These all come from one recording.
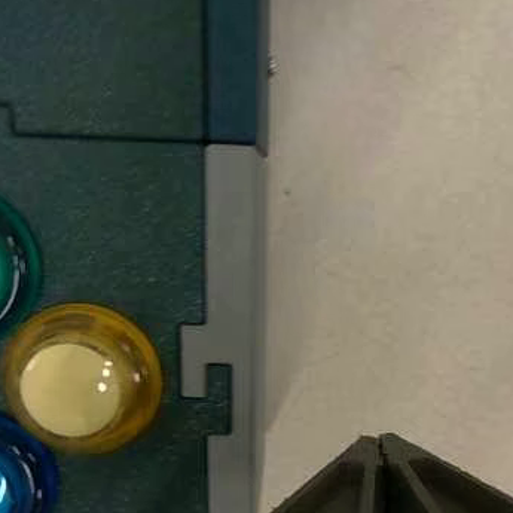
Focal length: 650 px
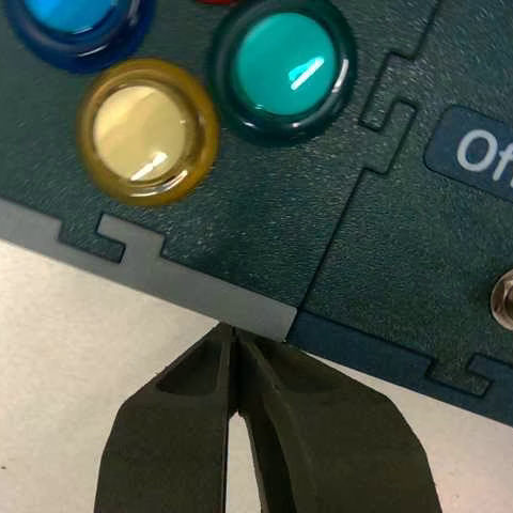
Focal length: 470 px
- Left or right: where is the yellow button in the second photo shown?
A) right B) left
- B
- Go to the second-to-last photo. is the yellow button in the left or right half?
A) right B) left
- B
